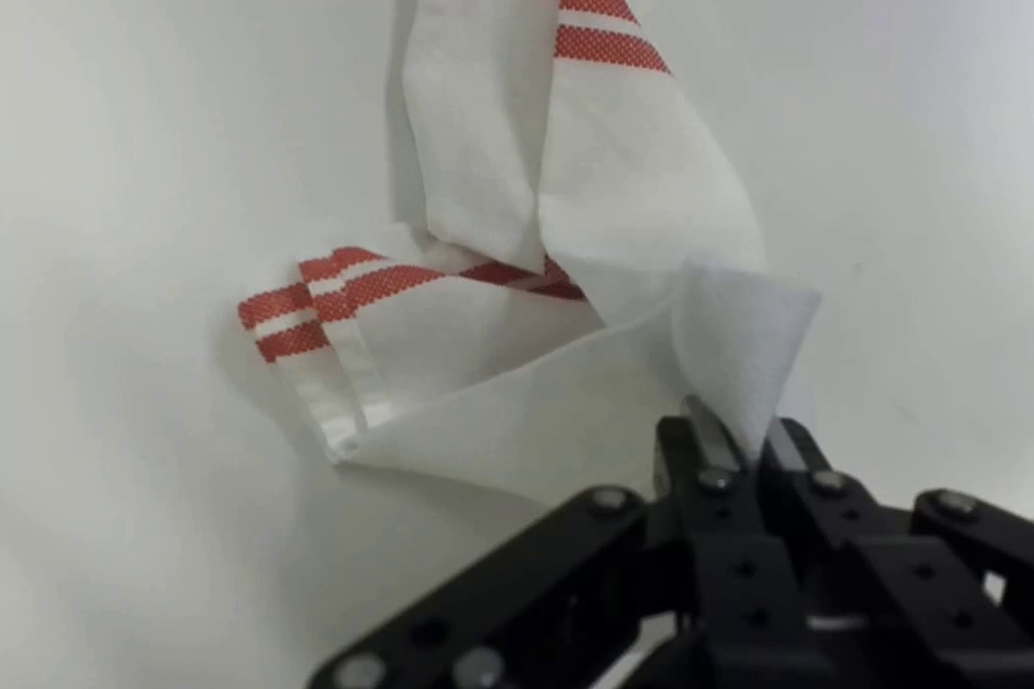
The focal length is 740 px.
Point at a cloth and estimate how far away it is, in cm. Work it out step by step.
Pixel: (486, 342)
Endpoints: (305, 411), (715, 143)
Apparent size = sqrt((715 - 305)**2 + (411 - 143)**2) = 490 px
Physical size ~ 17.9 cm
Depth = focal length * physical size / apparent size = 740 * 17.9 / 490 = 27.0 cm
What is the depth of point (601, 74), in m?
0.254
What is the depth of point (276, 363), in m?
0.279
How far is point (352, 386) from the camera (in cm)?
28.0
